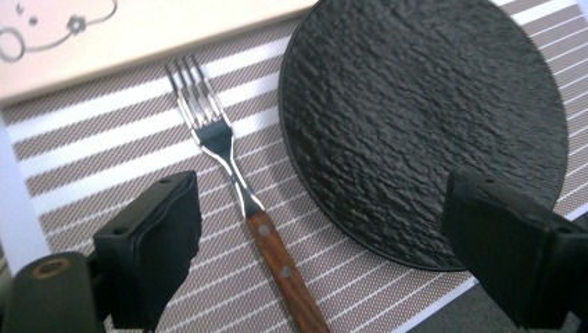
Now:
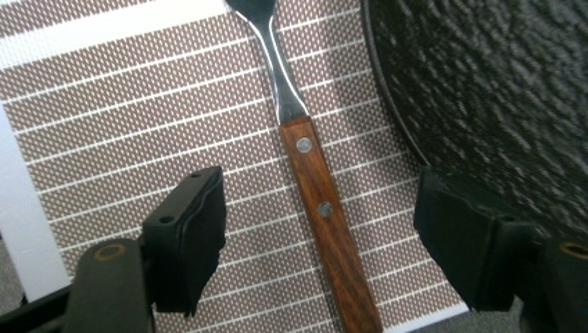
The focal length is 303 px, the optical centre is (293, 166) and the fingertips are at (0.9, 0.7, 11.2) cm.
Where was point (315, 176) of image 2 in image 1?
[274, 250]
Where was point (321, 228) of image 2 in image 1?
[285, 287]
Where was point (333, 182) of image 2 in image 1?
[289, 253]
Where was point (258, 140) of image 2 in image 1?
[232, 232]
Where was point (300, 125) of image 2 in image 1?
[259, 217]
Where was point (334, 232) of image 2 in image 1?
[295, 287]
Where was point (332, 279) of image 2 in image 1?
[299, 325]
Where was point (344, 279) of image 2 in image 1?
[308, 322]
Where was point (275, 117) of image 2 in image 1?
[242, 214]
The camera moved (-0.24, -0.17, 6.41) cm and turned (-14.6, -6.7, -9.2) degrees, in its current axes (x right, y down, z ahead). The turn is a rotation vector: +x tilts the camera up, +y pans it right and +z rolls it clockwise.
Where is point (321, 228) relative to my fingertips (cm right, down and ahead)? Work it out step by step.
Same point in image 1: (285, 287)
Lens distortion: small
Without the rotation = (285, 287) rotated by (14.6, 6.7, 9.2) degrees = (308, 205)
Shift in y = 205 - 228 = -23 px
Pixels from centre = 205 - 166 = 39 px
Depth = (focal length · move down - pixels from centre · move ahead) / shift = (303 · (-0.17) - 39 · 6.41) / (-23) = (-51.51 - 249.99) / (-23) = -301.5 / (-23) = 13.1 cm
Right of the camera = (x - centre x) · depth / focal length = (321 - 293) · 13.1 / 303 = 1.2 cm
Down from the camera = (y - centre y) · depth / focal length = (228 - 166) · 13.1 / 303 = 2.7 cm
Offset = (right, down, depth) - fingertips = (1.2, 2.7, 13.1) - (0.9, 0.7, 11.2) = (0.3, 2.0, 1.9) cm
Would the fingertips close on that exact spot? no
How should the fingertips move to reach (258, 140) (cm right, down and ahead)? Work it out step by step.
Same point in image 1: (232, 232)
Lens distortion: small
Without the rotation = (232, 232) rotated by (14.6, 6.7, 9.2) degrees = (266, 146)
Shift in x = 266 - 258 = 8 px, too small to triangulate
Depth by eye ≈ 13.0 cm
Right of the camera = (x - centre x) · depth / focal length = (258 - 293) · 13.0 / 303 = -1.5 cm
Down from the camera = (y - centre y) · depth / focal length = (140 - 166) · 13.0 / 303 = -1.1 cm
Offset = (right, down, depth) - fingertips = (-1.5, -1.1, 13.0) - (0.9, 0.7, 11.2) = (-2.4, -1.8, 1.8) cm
Would the fingertips close on that exact spot? no
